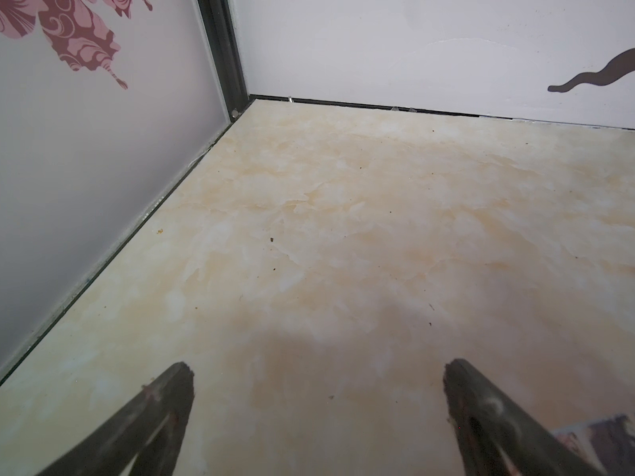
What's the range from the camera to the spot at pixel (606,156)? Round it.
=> 0.30m.
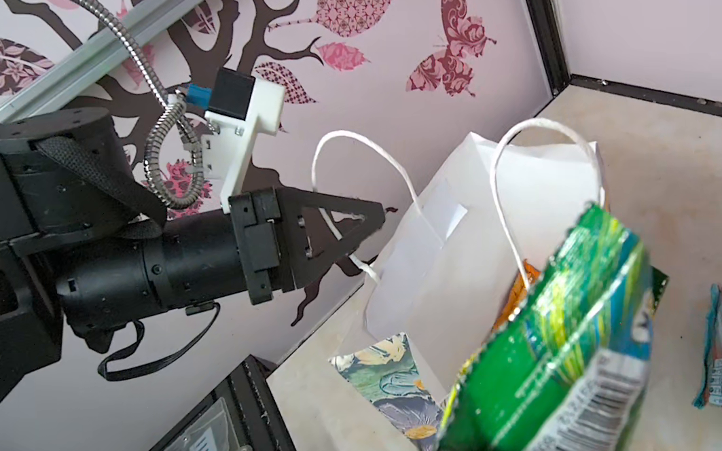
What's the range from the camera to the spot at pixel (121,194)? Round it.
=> 0.29m.
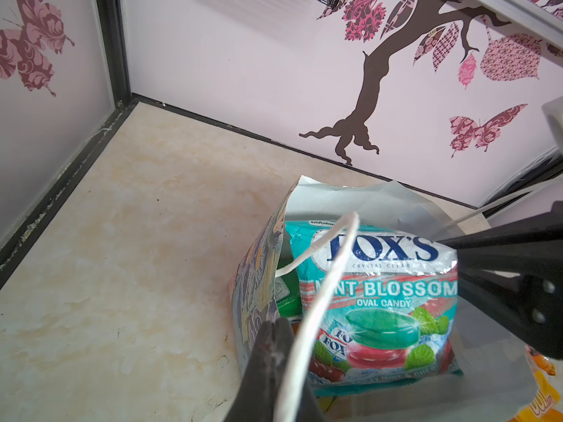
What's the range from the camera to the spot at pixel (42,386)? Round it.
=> 0.26m.
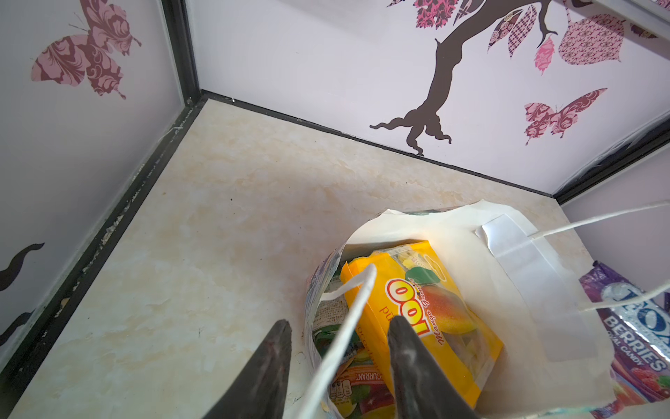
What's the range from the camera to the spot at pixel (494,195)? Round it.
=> 0.69m.
